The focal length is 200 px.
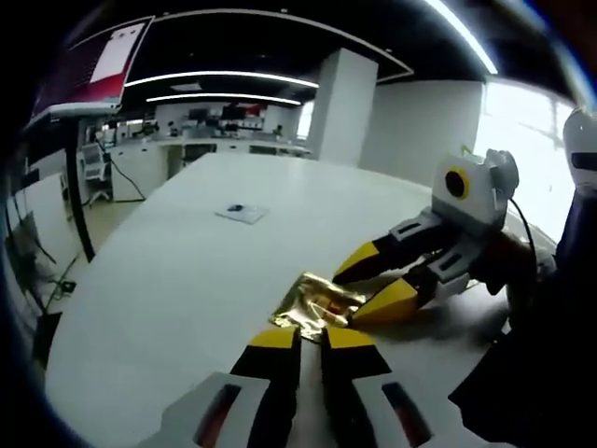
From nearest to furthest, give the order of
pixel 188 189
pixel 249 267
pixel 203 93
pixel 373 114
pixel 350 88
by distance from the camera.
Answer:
pixel 249 267
pixel 188 189
pixel 350 88
pixel 373 114
pixel 203 93

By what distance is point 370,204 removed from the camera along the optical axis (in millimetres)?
425

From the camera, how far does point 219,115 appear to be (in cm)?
433.2

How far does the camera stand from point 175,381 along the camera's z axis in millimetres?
65

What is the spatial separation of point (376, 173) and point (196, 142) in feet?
7.53

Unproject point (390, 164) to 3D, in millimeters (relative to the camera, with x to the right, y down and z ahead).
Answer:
(1471, -1258, 3158)

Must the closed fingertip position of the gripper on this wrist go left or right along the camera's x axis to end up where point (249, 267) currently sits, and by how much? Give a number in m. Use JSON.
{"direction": "left", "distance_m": 0.048}

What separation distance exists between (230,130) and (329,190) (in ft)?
17.00

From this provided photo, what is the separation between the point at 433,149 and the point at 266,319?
123.55 inches

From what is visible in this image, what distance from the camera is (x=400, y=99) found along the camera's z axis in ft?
8.81

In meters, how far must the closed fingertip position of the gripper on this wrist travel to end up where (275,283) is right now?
0.04

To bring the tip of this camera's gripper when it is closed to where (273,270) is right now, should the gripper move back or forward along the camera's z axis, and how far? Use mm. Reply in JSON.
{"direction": "forward", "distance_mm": 46}

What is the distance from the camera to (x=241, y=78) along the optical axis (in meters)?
3.82

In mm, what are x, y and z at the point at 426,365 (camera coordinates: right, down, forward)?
(84, 91, 98)

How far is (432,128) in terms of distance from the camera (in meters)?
2.22

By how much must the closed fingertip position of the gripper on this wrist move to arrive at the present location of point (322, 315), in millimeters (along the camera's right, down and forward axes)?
(13, 6, 8)

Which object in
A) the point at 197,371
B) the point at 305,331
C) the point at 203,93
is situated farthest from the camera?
the point at 203,93

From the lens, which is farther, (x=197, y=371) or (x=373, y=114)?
(x=373, y=114)

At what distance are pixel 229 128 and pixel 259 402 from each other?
18.313 ft

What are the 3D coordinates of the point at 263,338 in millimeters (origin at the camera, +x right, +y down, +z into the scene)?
(-23, 52, 90)

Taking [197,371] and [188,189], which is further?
[188,189]

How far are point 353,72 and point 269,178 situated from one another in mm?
3103

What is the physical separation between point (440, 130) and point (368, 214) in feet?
9.52

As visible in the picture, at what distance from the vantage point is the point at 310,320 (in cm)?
12.7

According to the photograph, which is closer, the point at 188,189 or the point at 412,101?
the point at 188,189

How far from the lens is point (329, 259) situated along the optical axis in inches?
7.95

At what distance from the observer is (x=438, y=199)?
0.16 meters
